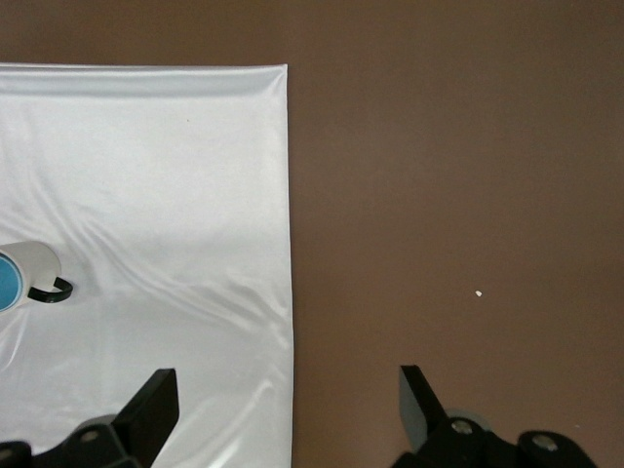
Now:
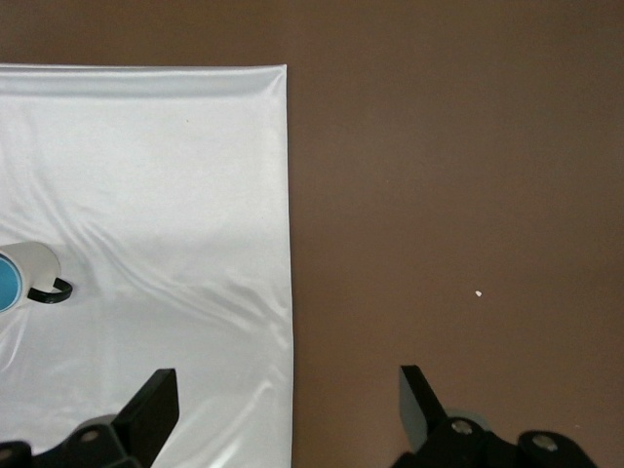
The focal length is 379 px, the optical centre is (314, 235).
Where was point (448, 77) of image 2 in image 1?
[448, 77]
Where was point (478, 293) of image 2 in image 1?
[478, 294]
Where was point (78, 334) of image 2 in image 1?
[78, 334]
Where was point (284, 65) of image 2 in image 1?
[284, 65]
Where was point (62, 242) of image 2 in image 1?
[63, 241]
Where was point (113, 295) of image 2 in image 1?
[113, 295]
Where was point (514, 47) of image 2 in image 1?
[514, 47]
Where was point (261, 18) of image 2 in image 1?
[262, 17]
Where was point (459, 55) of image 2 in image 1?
[460, 55]
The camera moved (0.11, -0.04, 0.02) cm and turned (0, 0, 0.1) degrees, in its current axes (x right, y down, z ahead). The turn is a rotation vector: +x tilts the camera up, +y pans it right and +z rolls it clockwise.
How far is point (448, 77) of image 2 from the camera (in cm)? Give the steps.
Same point in image 1: (448, 77)
Lens distortion: small
Without the rotation = (448, 77) rotated by (0, 0, -0.1) degrees = (448, 77)
Shift in x = 448 - 448 = 0 px, too small to triangulate
Estimated depth ≈ 56.9 cm
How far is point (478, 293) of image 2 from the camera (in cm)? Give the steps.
Same point in image 1: (478, 294)
Lens distortion: small
Without the rotation = (478, 294) rotated by (0, 0, -0.1) degrees = (478, 294)
Shift in y = 294 - 293 = 1 px, too small to triangulate
Estimated depth ≈ 60.6 cm
